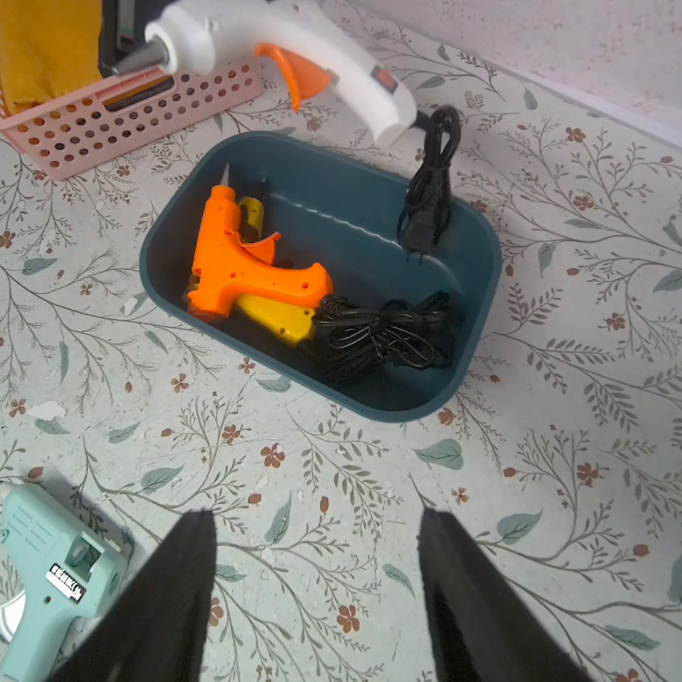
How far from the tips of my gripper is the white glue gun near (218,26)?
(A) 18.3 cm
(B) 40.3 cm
(A) 18.3 cm

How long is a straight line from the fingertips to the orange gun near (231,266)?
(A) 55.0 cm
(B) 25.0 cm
(B) 25.0 cm

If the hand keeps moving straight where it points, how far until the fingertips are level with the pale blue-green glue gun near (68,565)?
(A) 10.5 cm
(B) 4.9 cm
(A) 10.5 cm

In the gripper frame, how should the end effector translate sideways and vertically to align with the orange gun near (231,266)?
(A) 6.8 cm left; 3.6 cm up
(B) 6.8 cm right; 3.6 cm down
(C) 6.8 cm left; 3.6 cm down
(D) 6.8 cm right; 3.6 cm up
(C) 6.8 cm left; 3.6 cm down

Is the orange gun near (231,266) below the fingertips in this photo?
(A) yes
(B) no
(B) no

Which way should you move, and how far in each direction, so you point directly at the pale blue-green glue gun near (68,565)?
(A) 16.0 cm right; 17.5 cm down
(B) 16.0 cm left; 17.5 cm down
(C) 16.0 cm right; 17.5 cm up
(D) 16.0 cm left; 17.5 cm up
(B) 16.0 cm left; 17.5 cm down

